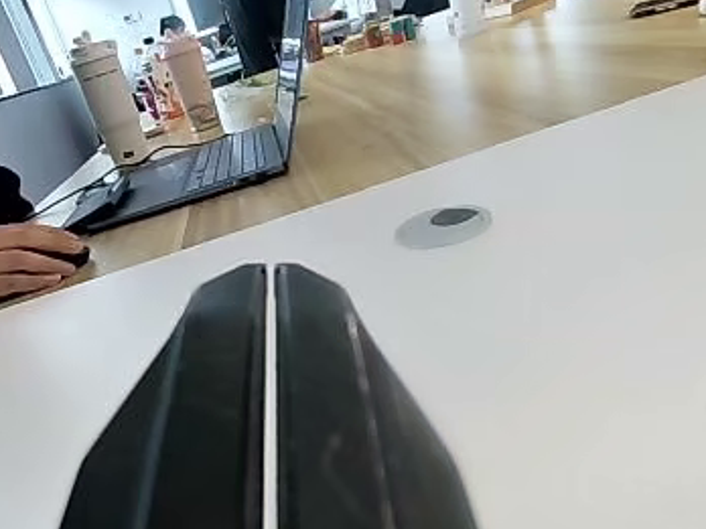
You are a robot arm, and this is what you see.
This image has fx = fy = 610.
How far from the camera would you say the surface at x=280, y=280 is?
0.085 meters
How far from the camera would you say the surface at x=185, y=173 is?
0.717 meters
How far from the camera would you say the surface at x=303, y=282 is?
0.084 meters
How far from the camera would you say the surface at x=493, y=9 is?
1.216 meters
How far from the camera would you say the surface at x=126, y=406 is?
0.062 meters
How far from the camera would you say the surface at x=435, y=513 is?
0.059 meters
